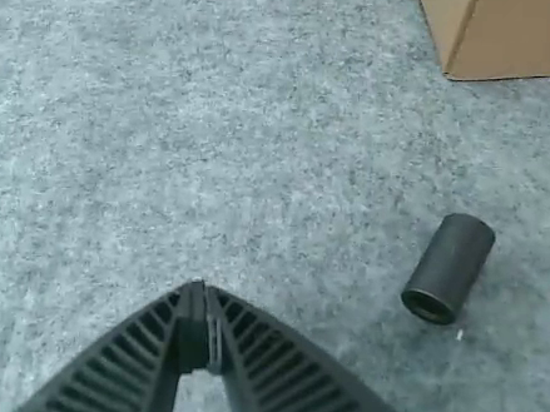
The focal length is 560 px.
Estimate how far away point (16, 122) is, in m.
0.233
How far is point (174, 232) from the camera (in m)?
0.204
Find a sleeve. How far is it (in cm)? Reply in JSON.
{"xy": [449, 267], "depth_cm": 17.8}
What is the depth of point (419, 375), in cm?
17.6
